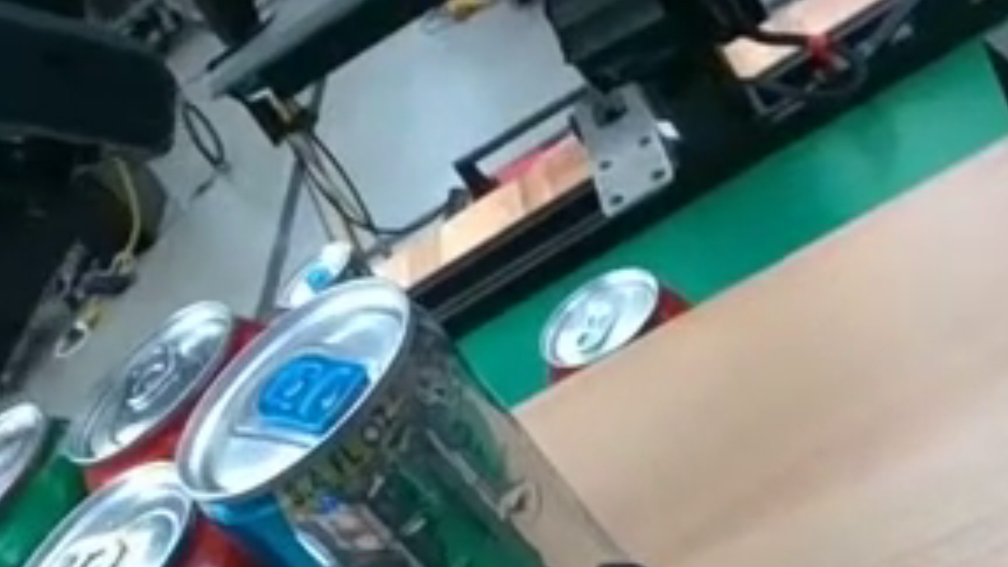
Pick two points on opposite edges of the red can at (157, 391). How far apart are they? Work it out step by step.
Physical size ~ 5.7 cm
Edges: (89, 485), (221, 304)
Size in the image = sqrt((221 - 89)**2 + (485 - 304)**2) = 224 px
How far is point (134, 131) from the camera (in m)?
0.264
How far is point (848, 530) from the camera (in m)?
0.276
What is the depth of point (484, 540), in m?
0.199
